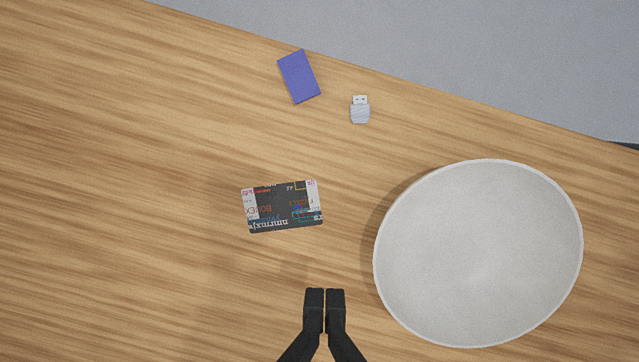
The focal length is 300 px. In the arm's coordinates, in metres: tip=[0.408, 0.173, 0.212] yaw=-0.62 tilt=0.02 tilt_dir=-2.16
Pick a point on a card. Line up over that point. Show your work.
Card: pixel (282, 206)
Where the gripper would land: (327, 202)
Offset right in the image ≈ -0.051 m
Offset up in the image ≈ -0.004 m
Image right, in the arm's axes = (cos(yaw), sin(yaw)) = (cos(-0.62), sin(-0.62)) = (0.814, -0.581)
Image up, in the arm's axes = (-sin(yaw), cos(yaw)) = (0.581, 0.814)
Move = offset right * image right + offset up * image up = -0.051 * (0.814, -0.581) + (-0.004) * (0.581, 0.814) = (-0.044, 0.026) m
New position = tip + move = (0.408, 0.173) + (-0.044, 0.026) = (0.364, 0.199) m
Distance to move = sqrt((-0.044)^2 + 0.026^2) = 0.051 m
Lined up before the move (within 0.02 m)? 0.051 >= 0.02, so no
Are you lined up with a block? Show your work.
Block: pixel (298, 76)
Where the gripper would land: (327, 202)
Offset right in the image ≈ -0.031 m
Offset up in the image ≈ 0.134 m
Image right, in the arm's axes = (cos(yaw), sin(yaw)) = (cos(-0.62), sin(-0.62)) = (0.814, -0.581)
Image up, in the arm's axes = (-sin(yaw), cos(yaw)) = (0.581, 0.814)
Move = offset right * image right + offset up * image up = -0.031 * (0.814, -0.581) + 0.134 * (0.581, 0.814) = (0.053, 0.127) m
New position = tip + move = (0.408, 0.173) + (0.053, 0.127) = (0.461, 0.300) m
Distance to move = sqrt(0.053^2 + 0.127^2) = 0.138 m
Lined up (within 0.02 m)? 0.138 >= 0.02, so no
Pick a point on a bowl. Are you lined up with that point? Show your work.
Bowl: pixel (478, 253)
Where the gripper would land: (327, 202)
Offset right in the image ≈ 0.173 m
Offset up in the image ≈ -0.052 m
Image right, in the arm's axes = (cos(yaw), sin(yaw)) = (cos(-0.62), sin(-0.62)) = (0.814, -0.581)
Image up, in the arm's axes = (-sin(yaw), cos(yaw)) = (0.581, 0.814)
Move = offset right * image right + offset up * image up = 0.173 * (0.814, -0.581) + (-0.052) * (0.581, 0.814) = (0.111, -0.143) m
New position = tip + move = (0.408, 0.173) + (0.111, -0.143) = (0.519, 0.030) m
Distance to move = sqrt(0.111^2 + (-0.143)^2) = 0.181 m
Lined up (within 0.02 m)? 0.181 >= 0.02, so no
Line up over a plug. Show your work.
Plug: pixel (359, 109)
Where the gripper would land: (327, 202)
Offset right in the image ≈ 0.031 m
Offset up in the image ≈ 0.103 m
Image right, in the arm's axes = (cos(yaw), sin(yaw)) = (cos(-0.62), sin(-0.62)) = (0.814, -0.581)
Image up, in the arm's axes = (-sin(yaw), cos(yaw)) = (0.581, 0.814)
Move = offset right * image right + offset up * image up = 0.031 * (0.814, -0.581) + 0.103 * (0.581, 0.814) = (0.085, 0.066) m
New position = tip + move = (0.408, 0.173) + (0.085, 0.066) = (0.493, 0.239) m
Distance to move = sqrt(0.085^2 + 0.066^2) = 0.108 m
Lined up before the move (within 0.02 m)? 0.108 >= 0.02, so no
